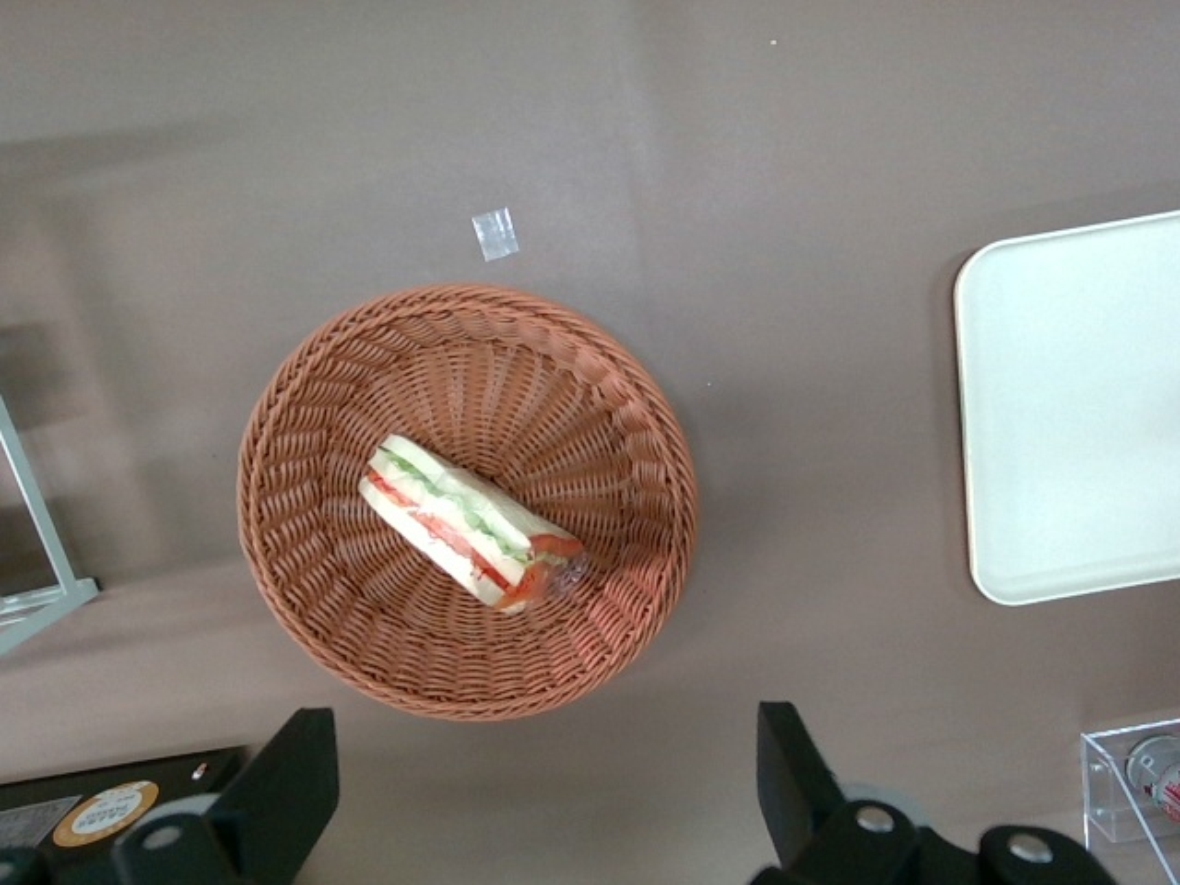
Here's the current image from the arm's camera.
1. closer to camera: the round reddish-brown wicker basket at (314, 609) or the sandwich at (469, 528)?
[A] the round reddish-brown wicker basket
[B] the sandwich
B
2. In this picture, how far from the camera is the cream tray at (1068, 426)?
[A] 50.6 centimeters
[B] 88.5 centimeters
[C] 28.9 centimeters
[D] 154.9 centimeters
A
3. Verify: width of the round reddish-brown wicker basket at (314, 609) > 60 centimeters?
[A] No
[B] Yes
A
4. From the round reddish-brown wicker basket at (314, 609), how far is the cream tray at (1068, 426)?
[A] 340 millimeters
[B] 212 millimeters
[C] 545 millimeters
C
